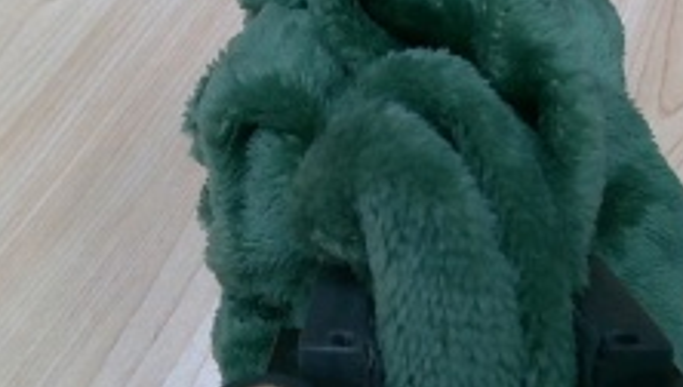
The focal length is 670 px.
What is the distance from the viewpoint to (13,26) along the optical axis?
26.8 centimetres

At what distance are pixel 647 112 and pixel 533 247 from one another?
0.184m

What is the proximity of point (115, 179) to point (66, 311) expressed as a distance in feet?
0.161

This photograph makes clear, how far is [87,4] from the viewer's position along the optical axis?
26.8 centimetres

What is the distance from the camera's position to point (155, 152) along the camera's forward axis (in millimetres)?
247

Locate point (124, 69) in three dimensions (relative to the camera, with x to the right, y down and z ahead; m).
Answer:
(-0.080, -0.045, 0.258)

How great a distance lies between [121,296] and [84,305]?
13 mm

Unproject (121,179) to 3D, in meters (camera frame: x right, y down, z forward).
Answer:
(-0.078, -0.004, 0.245)

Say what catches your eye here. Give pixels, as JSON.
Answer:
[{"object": "cloth", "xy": [432, 195]}]

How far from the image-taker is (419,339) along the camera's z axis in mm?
71

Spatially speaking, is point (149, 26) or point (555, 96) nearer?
point (555, 96)

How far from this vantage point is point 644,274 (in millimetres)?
102

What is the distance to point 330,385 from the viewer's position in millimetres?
71

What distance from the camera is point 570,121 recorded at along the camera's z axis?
0.264ft

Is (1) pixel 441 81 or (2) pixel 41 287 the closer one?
(1) pixel 441 81

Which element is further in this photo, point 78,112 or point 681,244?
point 78,112

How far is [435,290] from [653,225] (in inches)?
2.10

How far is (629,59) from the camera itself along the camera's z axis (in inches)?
9.47
